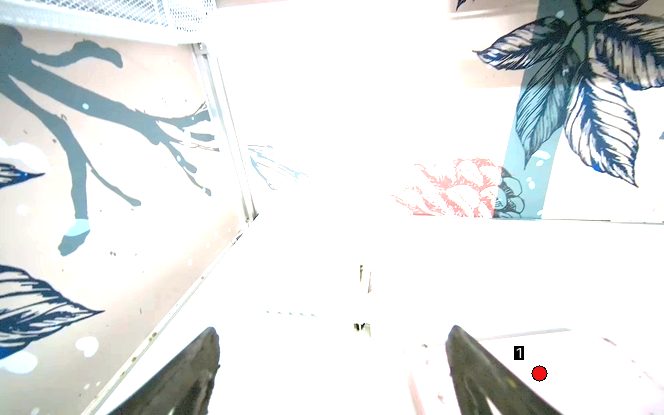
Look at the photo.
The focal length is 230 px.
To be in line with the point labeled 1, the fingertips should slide 18 cm right.
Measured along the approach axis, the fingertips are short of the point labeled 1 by 5 cm.
